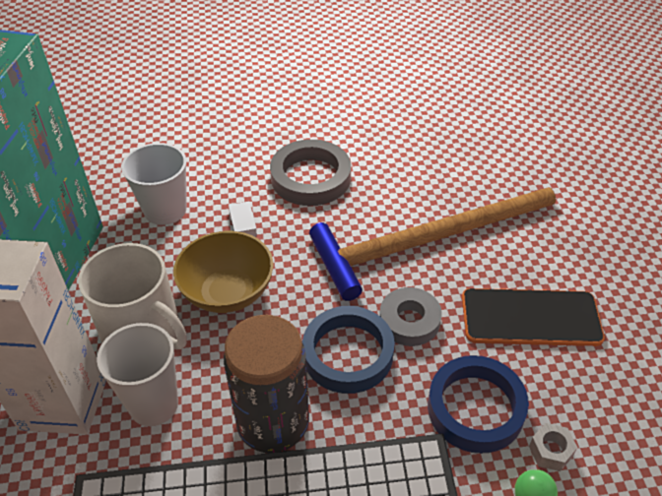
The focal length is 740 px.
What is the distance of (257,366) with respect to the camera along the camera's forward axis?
2.113 ft

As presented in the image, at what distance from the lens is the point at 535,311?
84.6 cm

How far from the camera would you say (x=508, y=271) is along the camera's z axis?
2.948ft

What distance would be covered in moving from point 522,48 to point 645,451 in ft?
2.425

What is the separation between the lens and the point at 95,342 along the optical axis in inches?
32.80

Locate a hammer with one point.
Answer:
(414, 237)

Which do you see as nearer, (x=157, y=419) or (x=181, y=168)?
(x=157, y=419)

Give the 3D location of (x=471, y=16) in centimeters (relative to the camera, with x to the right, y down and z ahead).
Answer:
(25.0, -41.4, 130.3)

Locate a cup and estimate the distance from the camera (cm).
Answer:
[155, 168], 96.0 cm

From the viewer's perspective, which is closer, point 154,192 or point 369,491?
point 369,491

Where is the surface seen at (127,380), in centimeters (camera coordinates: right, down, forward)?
(-20.7, 13.5, 76.2)

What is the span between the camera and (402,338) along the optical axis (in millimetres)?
817

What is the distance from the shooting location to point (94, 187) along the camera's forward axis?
1.004 metres

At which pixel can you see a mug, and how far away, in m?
[127,283], 0.840 m

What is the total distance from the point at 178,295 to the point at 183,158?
0.172m

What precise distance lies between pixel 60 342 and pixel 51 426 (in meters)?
0.121

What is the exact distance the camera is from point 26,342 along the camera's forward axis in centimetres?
64.0

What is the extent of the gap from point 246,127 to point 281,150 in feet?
0.329

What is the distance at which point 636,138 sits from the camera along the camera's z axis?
107.2 cm

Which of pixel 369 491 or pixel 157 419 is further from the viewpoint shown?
pixel 157 419
